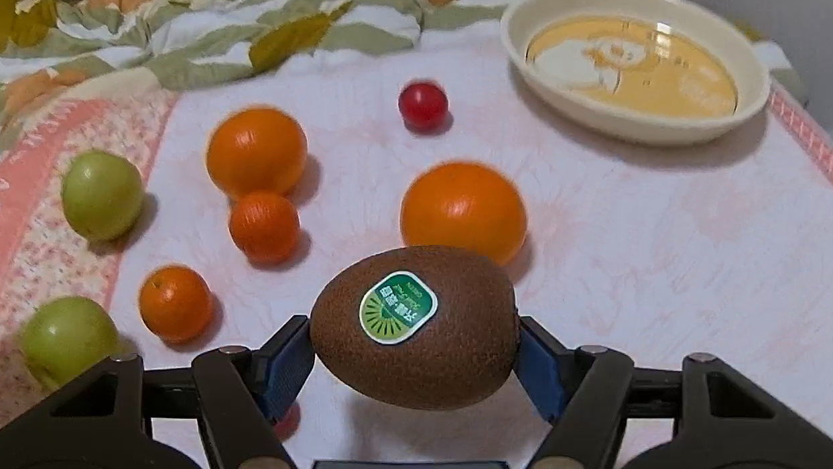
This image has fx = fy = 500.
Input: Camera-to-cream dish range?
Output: 10.0 inches
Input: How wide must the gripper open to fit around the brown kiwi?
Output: 2.1 inches
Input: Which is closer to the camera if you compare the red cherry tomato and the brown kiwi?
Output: the brown kiwi
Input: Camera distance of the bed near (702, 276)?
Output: 8.6 inches
